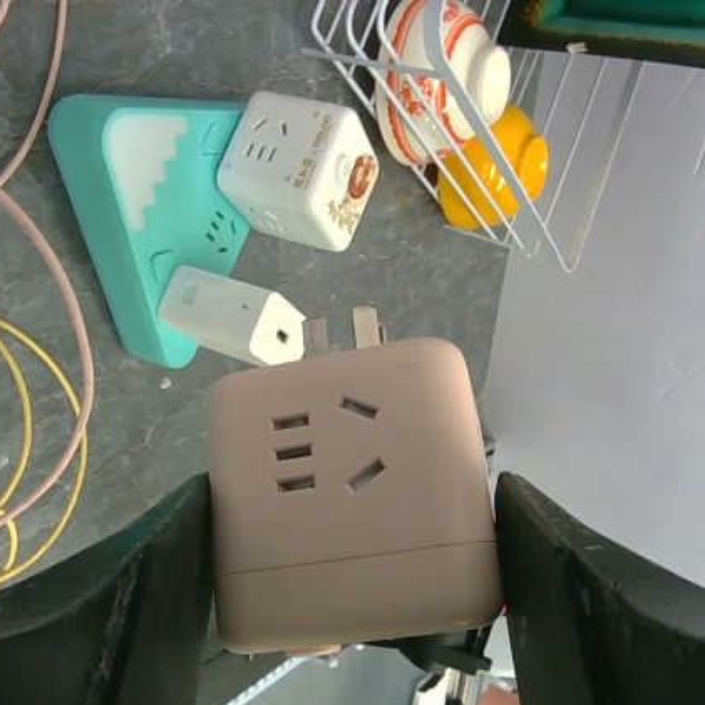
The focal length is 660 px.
Query: Is it untrue that the white charger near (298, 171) is not left of the pale blue plastic power strip?
Result: no
Query: If this picture were rotated 180 degrees, would the white charger end up to the left or right of the pale blue plastic power strip?
Result: left
